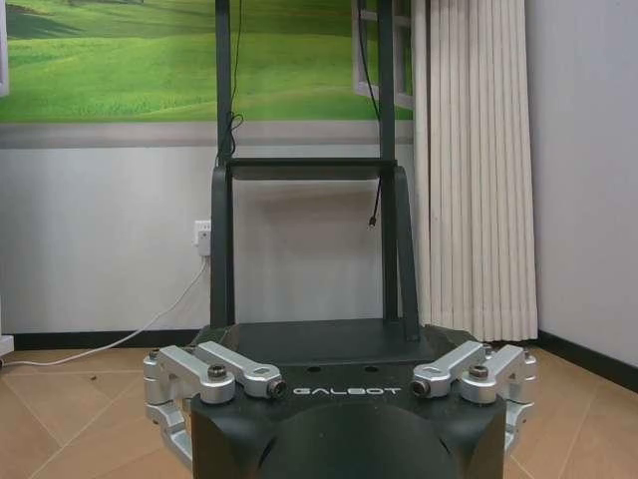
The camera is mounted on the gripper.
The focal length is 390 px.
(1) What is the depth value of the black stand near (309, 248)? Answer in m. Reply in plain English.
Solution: 1.38 metres from the camera.
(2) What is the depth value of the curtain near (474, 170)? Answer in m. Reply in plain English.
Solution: 1.27 metres from the camera.
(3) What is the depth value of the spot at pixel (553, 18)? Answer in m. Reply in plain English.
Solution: 1.18 metres from the camera.
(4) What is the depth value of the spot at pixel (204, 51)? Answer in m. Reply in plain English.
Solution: 1.35 metres from the camera.
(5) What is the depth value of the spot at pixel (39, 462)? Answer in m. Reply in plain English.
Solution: 0.68 metres from the camera.
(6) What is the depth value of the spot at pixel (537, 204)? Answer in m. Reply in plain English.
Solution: 1.28 metres from the camera.
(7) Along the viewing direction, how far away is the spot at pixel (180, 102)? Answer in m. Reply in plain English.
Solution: I'd say 1.35 metres.
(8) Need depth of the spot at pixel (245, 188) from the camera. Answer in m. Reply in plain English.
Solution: I'd estimate 1.36 metres.
